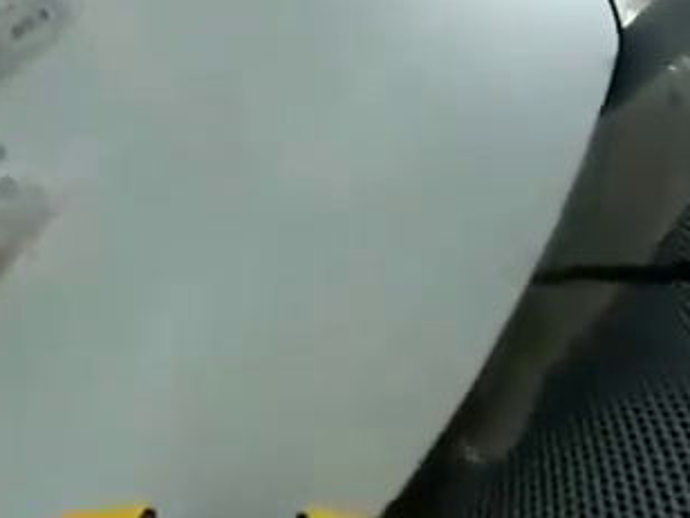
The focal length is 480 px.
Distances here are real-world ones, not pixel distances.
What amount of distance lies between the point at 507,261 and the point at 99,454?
149mm

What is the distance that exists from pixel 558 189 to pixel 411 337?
0.286 feet

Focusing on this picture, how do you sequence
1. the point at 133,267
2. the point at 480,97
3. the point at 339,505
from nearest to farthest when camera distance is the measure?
the point at 339,505 < the point at 133,267 < the point at 480,97

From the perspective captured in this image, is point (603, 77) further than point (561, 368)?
Yes

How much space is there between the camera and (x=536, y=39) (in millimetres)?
215

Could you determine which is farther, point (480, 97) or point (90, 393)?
point (480, 97)

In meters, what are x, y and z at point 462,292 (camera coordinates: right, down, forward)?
(0.039, 0.010, 0.153)

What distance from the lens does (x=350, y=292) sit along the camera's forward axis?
15.2 centimetres

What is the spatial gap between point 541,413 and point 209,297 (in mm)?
114

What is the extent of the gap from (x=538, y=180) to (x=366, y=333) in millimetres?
93

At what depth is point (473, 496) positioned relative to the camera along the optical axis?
12.5 cm

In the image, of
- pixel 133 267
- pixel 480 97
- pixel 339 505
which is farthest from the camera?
pixel 480 97

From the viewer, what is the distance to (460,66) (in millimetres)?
201

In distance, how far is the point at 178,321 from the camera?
145mm

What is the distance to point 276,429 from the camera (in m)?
0.132

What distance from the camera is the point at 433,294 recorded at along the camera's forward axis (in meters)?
0.152

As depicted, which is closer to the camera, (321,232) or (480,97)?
(321,232)

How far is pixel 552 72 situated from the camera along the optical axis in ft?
0.668

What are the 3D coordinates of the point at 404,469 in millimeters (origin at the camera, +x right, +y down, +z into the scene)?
(20, 60, 128)

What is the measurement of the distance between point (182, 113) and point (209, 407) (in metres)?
0.123

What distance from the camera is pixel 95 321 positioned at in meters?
0.144

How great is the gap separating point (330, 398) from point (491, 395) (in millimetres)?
51

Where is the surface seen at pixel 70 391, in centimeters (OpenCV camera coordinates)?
(-8.9, 4.4, 13.3)
